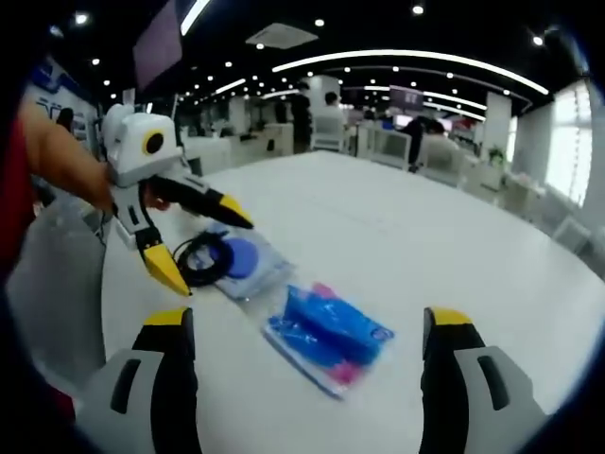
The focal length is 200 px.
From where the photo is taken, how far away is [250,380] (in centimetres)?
15.9

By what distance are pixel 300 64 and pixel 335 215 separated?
5364mm

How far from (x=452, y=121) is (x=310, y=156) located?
16.414ft

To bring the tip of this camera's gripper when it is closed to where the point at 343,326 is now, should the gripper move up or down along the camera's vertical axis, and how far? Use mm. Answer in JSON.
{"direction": "down", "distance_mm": 64}

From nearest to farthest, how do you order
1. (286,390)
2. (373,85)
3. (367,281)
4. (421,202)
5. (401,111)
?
(286,390) < (367,281) < (421,202) < (401,111) < (373,85)

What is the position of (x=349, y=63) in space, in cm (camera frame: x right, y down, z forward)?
(109.6, -410.4, 386.2)

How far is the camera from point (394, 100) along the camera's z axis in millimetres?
2539

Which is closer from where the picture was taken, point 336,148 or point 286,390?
point 286,390

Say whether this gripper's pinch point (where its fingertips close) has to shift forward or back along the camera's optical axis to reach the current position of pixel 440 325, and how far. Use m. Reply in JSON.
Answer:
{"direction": "back", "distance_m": 0.055}

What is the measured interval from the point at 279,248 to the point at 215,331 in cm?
19.4

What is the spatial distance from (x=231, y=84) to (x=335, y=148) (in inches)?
151.69

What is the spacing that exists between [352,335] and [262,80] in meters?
5.918

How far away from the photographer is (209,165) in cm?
196.2

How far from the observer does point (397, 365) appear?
171 millimetres

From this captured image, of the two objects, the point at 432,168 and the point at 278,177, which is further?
the point at 432,168

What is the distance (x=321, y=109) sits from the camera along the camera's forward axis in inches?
109.53

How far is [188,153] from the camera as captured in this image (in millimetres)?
1766

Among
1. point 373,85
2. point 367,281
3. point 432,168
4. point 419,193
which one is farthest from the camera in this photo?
point 373,85

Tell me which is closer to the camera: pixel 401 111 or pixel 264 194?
pixel 264 194

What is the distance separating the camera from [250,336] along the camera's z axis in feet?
0.691

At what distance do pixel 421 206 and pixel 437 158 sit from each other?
158.0 centimetres

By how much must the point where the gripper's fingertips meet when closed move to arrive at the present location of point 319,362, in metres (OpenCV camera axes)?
(0.003, 0.094, 0.050)

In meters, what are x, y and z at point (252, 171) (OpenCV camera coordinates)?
(-0.229, -0.221, 0.814)

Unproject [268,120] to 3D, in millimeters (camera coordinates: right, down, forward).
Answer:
(-997, -2729, 4760)

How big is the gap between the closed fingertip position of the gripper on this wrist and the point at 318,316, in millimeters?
94

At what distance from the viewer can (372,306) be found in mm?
251

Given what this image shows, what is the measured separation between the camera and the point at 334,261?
1.106 ft
